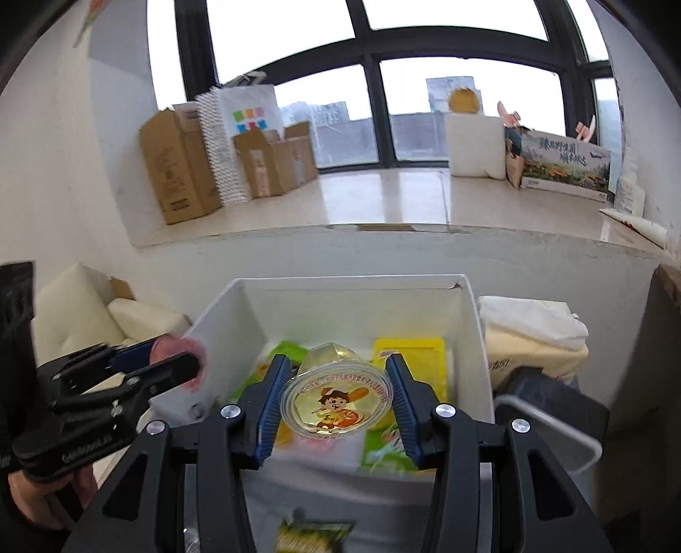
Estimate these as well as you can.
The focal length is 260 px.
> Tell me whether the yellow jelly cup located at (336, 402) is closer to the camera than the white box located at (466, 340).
yes
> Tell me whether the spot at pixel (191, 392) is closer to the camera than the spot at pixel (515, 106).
yes
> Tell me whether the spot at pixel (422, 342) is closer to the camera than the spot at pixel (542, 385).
no
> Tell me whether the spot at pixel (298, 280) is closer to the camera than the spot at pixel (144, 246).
yes
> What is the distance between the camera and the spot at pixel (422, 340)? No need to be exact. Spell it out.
twelve inches
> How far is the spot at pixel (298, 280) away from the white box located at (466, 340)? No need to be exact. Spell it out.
eight inches
